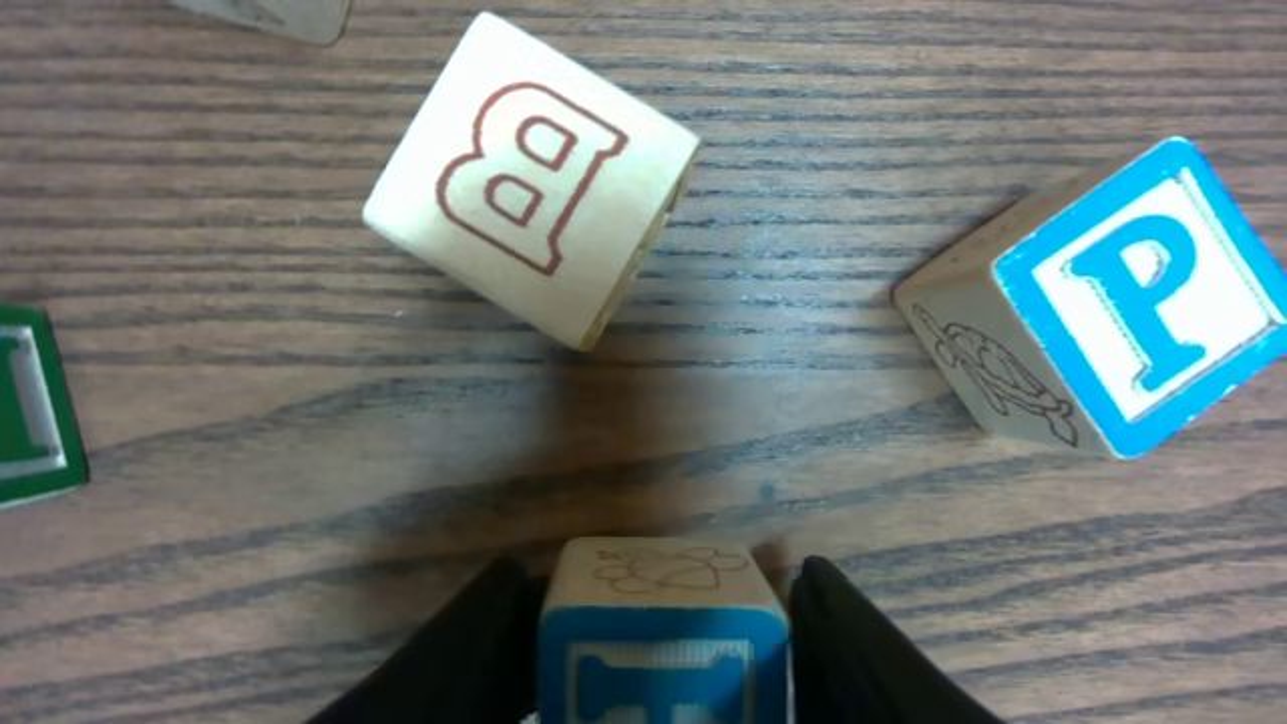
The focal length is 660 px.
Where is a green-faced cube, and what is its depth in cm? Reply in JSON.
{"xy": [31, 403], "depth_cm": 9.9}
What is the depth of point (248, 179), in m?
0.106
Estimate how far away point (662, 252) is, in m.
0.107
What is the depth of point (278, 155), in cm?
10.6
